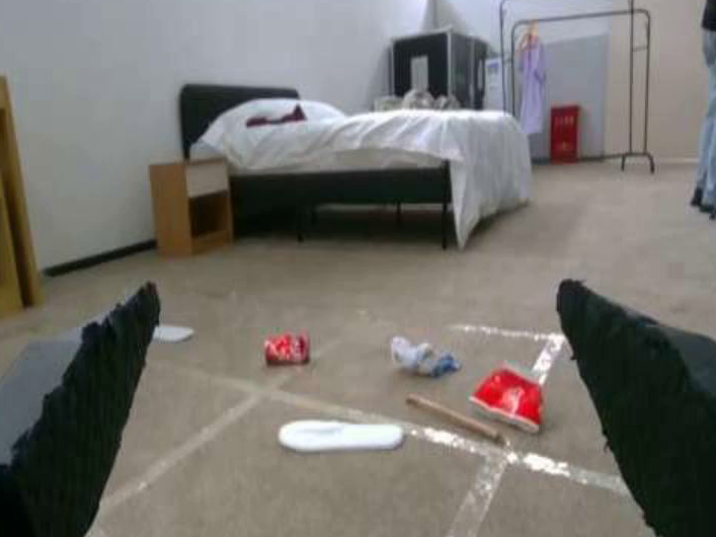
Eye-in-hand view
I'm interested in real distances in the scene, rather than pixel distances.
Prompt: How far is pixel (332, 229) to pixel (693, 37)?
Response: ~4.24 m

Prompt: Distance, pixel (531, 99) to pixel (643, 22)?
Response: ~1.62 m

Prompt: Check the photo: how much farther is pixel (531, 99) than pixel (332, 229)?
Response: ~1.44 m

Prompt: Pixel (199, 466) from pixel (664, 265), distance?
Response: ~2.00 m

